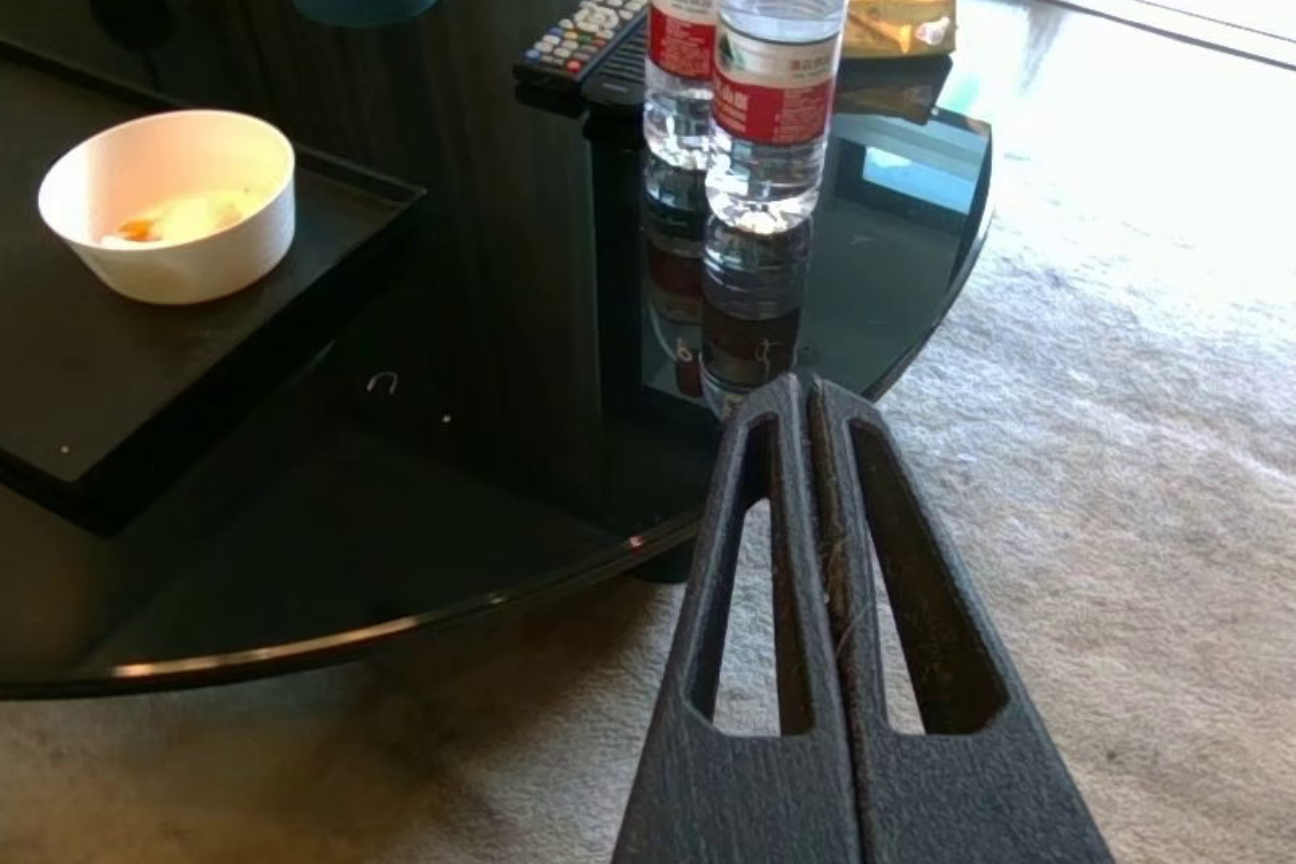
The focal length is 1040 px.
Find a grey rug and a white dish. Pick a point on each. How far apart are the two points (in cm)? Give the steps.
Grey rug: pixel (330, 829), depth ≈ 78.7 cm
White dish: pixel (166, 158), depth ≈ 55.1 cm
Gap in the image plane ≈ 44.4 cm
Depth gap = 78.7 - 55.1 = 23.6 cm
Straight-line distance = √(gap in the image plane² + depth gap²) = √(44.4² + 23.6²) = 50.3 cm
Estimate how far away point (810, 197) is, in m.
0.586
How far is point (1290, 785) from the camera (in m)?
0.862
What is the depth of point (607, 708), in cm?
86.6
